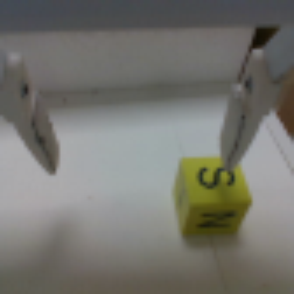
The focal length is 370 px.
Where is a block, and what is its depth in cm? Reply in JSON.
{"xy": [211, 197], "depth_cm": 19.0}
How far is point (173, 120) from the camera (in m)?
0.272
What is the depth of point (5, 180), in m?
0.225
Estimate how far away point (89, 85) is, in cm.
27.9
